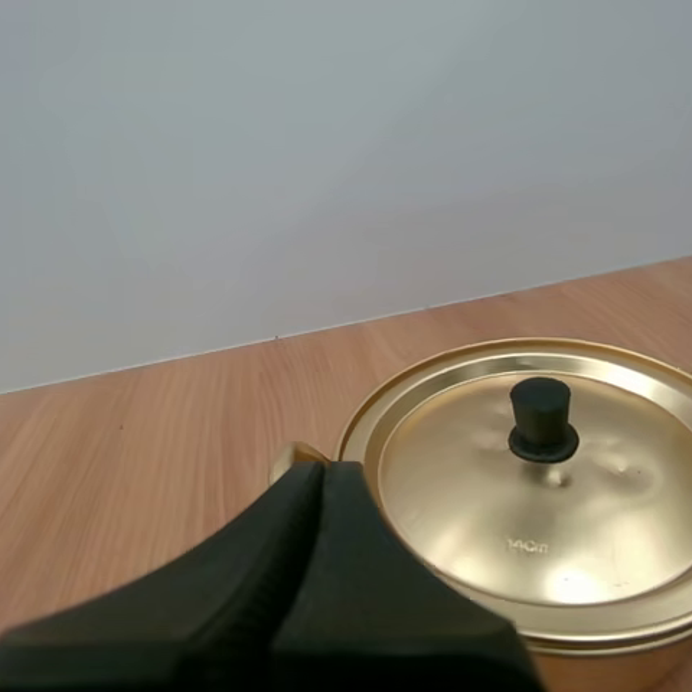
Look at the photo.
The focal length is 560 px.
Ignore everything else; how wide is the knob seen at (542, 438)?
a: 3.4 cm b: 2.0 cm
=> b: 2.0 cm
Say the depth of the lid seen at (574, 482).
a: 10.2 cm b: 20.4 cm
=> b: 20.4 cm
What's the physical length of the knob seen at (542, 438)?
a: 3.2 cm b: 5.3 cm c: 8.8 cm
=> a: 3.2 cm
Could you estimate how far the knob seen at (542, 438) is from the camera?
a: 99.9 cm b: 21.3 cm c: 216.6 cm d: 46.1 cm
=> b: 21.3 cm
